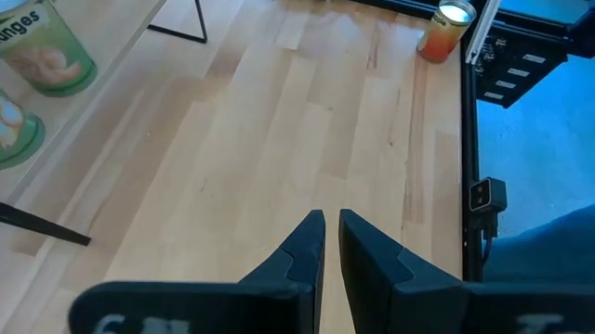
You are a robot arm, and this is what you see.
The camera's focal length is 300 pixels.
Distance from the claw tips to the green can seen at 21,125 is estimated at 32.1 centimetres.
